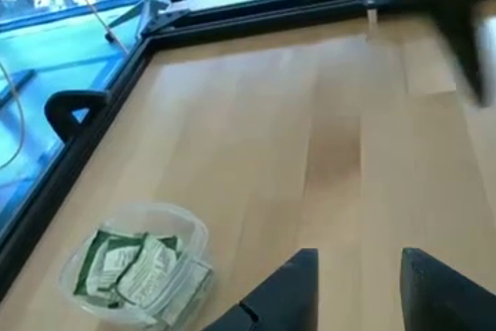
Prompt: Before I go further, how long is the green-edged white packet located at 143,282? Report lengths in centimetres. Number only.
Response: 3.9

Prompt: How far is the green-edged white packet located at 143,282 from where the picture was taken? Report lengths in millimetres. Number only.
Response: 271

